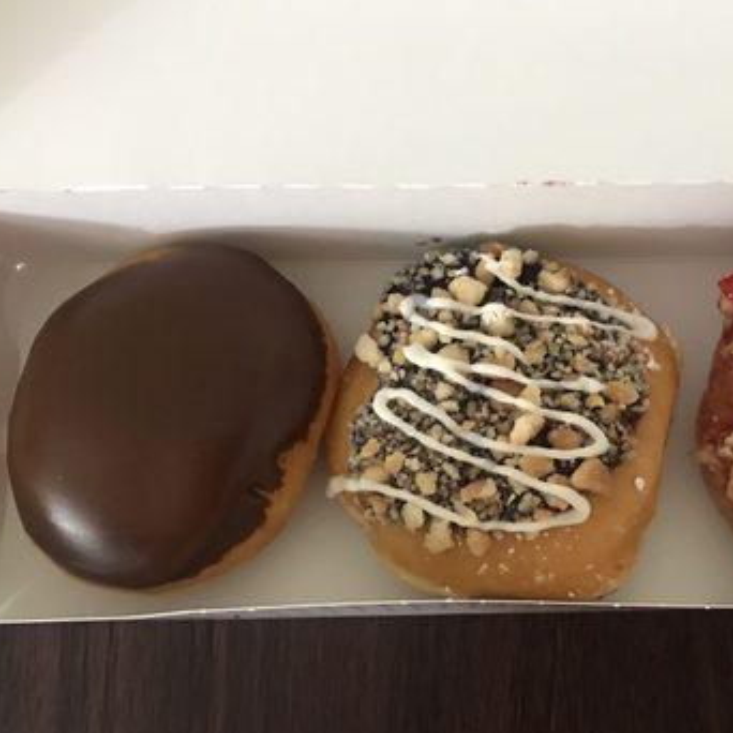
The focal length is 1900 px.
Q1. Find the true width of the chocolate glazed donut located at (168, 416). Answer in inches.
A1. About 3.1 in.

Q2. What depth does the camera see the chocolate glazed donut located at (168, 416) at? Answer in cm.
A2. I'd say 48.5 cm.

